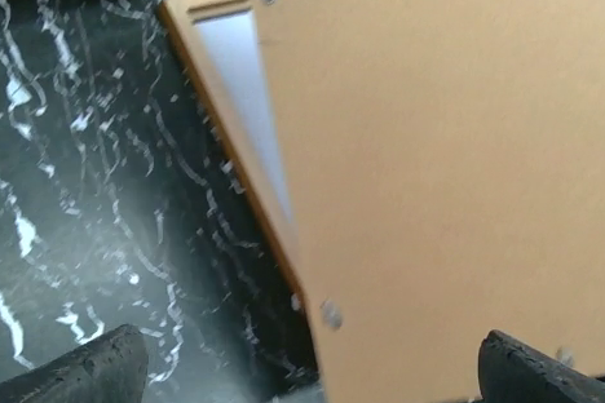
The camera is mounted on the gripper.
- Estimate how much forward motion is left before the fingertips draw level with the plain brown backing board located at (513, 154). Use a full sentence.
- Along the gripper's pointing direction, the plain brown backing board located at (513, 154) lies ahead of the fingertips by 19.8 centimetres.
- Which way should I jog the tool to line it up with the plain brown backing board located at (513, 154), left or right? Use a full sentence.
- To bring the tool in line with the plain brown backing board located at (513, 154), nudge it right.
